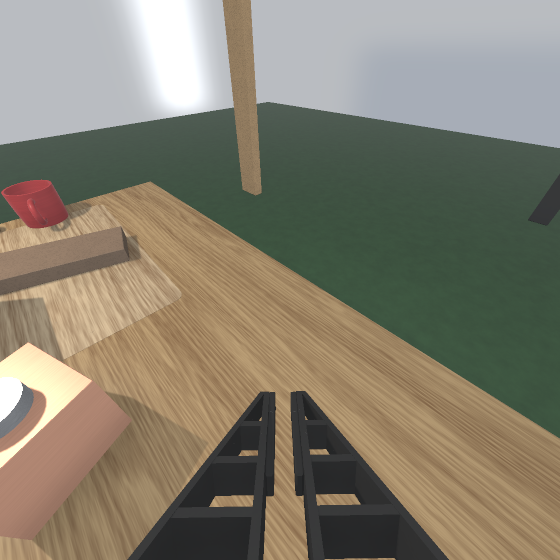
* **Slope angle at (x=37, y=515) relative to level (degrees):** 90
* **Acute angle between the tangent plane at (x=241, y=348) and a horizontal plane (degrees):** 0
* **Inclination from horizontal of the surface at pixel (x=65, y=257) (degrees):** 1
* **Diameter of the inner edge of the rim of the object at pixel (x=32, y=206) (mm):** 68
